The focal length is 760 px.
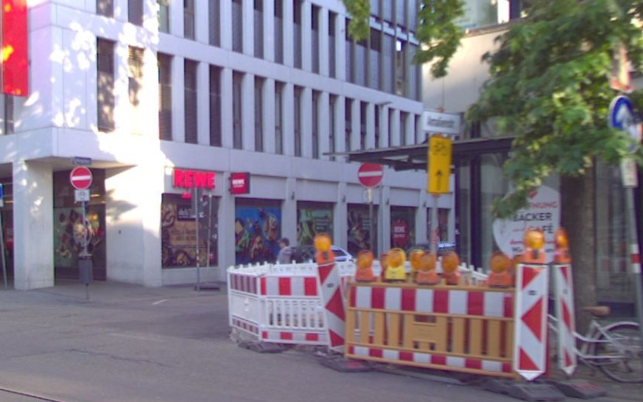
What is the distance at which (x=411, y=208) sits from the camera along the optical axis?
38721 mm

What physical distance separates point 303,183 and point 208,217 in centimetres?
834

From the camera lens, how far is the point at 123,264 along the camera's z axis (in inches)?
942

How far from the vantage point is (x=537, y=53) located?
27.4 feet

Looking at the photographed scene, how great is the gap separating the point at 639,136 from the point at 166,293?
55.7 ft

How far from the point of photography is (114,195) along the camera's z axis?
24.3 m

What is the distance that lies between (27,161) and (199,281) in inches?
289

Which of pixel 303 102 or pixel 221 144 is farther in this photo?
pixel 303 102

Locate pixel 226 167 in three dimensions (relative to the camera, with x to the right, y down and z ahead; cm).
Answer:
(-344, -117, 2700)

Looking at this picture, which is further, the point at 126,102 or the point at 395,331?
the point at 126,102

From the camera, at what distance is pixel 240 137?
28.1 metres

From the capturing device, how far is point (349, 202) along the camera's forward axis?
33891mm

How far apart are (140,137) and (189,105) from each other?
2578 millimetres

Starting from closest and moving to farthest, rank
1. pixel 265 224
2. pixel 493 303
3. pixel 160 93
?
pixel 493 303 < pixel 160 93 < pixel 265 224

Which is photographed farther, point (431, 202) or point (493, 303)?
point (431, 202)

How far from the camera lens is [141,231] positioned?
23.6m

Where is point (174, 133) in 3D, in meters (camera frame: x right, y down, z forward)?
(-4.93, -2.22, 24.97)

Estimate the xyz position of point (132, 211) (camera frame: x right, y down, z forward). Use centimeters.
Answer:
(-611, 30, 2383)

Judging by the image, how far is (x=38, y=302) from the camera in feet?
62.9

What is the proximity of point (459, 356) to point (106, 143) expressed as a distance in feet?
54.5

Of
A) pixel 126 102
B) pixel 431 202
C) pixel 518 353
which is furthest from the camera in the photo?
pixel 431 202

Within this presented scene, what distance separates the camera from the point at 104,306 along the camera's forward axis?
59.0ft

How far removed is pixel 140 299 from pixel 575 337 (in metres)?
14.8
